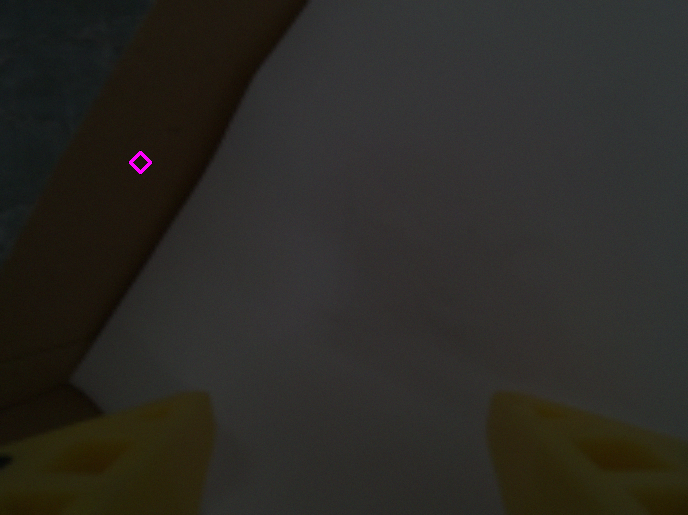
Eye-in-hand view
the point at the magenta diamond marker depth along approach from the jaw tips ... 3.8 cm
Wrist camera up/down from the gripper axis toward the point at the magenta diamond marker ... Up
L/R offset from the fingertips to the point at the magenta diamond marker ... Left 5.4 cm
